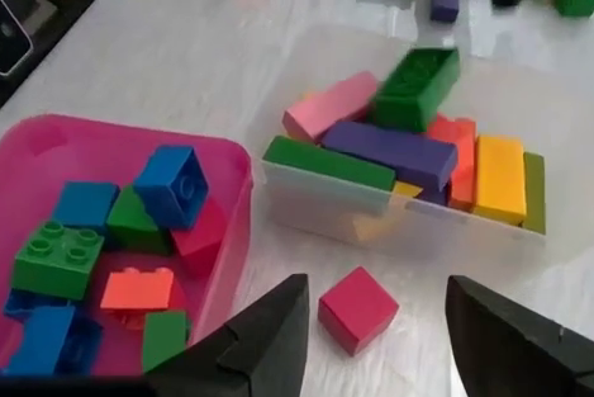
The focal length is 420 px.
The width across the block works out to 0.038 meters.
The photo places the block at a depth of 0.211 meters.
